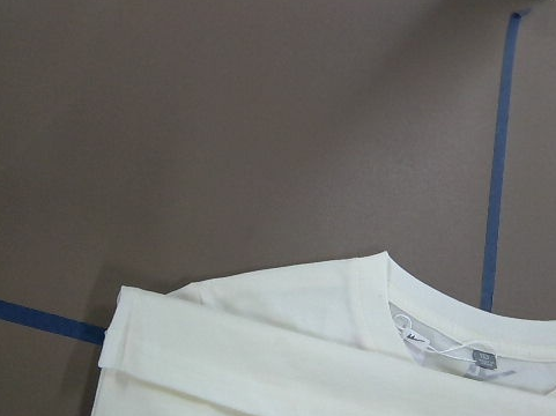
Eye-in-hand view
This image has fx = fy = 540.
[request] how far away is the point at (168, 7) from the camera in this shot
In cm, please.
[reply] 38.3 cm.
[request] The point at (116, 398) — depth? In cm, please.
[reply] 29.7 cm.
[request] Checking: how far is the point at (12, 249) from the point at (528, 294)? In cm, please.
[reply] 34.8 cm.
